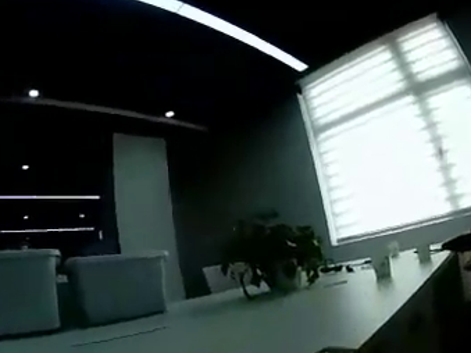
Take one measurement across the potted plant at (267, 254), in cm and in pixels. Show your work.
True size ≈ 41.1 cm
Edge pixels: (223, 261), (320, 246)
Apparent size = sqrt((320 - 223)^2 + (261 - 246)^2) = 98 px
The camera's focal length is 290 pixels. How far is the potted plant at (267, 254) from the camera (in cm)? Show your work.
Depth = focal length * true size / apparent size = 290 * 41.1 / 98 = 121.6 cm
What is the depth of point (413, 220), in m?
2.235
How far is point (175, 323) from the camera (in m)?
0.791
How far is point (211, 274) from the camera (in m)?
1.797
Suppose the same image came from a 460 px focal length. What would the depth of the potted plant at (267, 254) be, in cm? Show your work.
Depth = focal length * true size / apparent size = 460 * 41.1 / 98 = 192.9 cm
